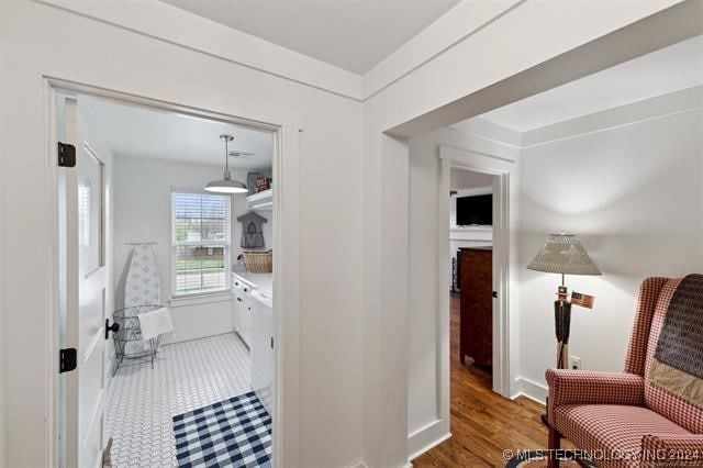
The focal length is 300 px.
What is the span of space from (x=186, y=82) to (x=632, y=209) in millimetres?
2888

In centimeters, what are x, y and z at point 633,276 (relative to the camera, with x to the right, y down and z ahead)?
(202, 30, 212)

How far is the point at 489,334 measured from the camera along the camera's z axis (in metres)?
3.02

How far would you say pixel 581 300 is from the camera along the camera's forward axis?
227 cm

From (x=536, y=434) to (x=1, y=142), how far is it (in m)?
3.31

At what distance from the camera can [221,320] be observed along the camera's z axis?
432cm

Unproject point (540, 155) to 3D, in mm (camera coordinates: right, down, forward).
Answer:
(1685, -699, 2631)

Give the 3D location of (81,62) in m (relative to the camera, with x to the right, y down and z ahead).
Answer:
(-0.97, -0.62, 1.07)

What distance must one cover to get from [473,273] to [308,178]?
93.1 inches

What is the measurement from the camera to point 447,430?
220 cm

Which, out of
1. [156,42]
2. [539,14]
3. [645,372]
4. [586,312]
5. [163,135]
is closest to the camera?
[539,14]

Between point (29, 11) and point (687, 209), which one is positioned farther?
point (687, 209)

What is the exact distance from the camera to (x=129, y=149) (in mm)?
3418

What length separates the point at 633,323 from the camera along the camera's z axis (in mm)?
1948

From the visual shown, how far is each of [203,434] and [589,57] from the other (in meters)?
3.06

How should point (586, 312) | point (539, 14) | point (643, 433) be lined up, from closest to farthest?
point (539, 14) → point (643, 433) → point (586, 312)

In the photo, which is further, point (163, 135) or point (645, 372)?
point (163, 135)

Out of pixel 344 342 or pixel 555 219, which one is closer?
pixel 344 342

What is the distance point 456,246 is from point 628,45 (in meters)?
6.63

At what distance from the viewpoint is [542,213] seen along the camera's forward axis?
2611mm

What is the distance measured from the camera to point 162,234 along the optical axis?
13.1ft

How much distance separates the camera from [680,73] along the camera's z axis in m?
1.74

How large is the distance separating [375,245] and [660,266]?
1967 mm
